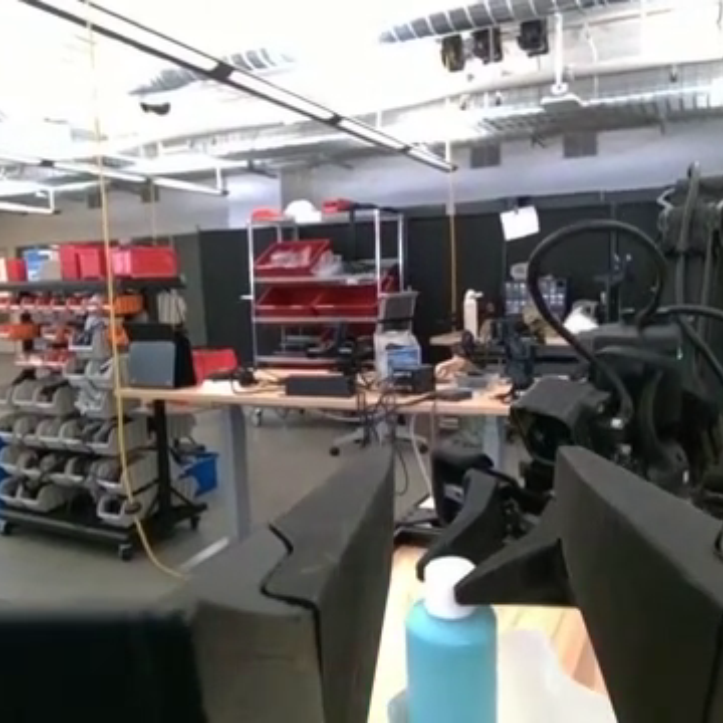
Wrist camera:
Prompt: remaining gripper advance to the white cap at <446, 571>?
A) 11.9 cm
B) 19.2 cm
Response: B

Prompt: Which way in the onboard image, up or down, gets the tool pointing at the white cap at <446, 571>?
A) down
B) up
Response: A

